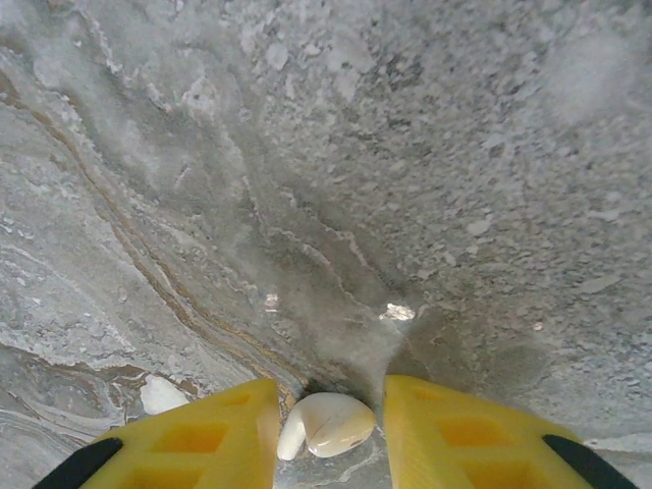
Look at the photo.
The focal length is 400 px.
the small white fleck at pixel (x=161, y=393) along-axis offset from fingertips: 0.7 inches
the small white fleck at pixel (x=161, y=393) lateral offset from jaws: left by 2.0 inches
